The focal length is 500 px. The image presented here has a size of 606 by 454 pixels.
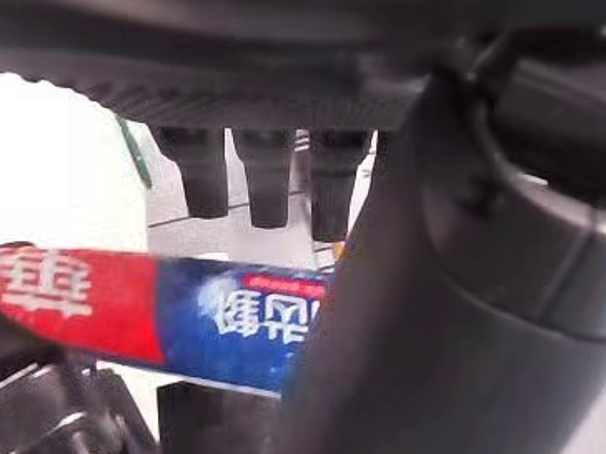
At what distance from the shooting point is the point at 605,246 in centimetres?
5.2

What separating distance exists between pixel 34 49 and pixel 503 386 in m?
0.07

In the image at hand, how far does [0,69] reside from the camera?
0.210 feet

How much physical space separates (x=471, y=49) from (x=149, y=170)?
75.0cm

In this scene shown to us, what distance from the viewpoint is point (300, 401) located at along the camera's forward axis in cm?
8.4

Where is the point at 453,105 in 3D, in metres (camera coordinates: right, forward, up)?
(0.018, 0.060, 0.015)

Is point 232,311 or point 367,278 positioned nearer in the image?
point 367,278

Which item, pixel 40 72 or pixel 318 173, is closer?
pixel 40 72

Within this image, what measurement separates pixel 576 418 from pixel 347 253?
0.04 metres

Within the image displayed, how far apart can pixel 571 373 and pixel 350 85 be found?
0.153 feet

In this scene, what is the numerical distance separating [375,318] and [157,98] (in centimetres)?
4.3

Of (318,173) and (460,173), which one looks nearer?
(460,173)

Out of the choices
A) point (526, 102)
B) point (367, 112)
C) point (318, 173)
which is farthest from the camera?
point (318, 173)

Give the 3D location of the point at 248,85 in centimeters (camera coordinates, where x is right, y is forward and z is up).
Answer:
(-0.7, 6.6, 1.8)

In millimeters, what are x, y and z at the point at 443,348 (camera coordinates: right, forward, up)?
(18, 63, -16)

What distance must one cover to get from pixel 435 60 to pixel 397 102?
0.02 metres

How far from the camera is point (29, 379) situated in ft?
0.48

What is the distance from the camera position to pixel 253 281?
13.6cm

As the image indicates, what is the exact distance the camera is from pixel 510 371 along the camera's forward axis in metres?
0.06

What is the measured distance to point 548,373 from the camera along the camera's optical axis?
0.06 m

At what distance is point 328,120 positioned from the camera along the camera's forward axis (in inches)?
3.26

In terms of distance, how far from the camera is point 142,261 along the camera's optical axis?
149 millimetres

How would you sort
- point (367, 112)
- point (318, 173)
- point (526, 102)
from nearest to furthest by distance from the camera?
point (526, 102), point (367, 112), point (318, 173)
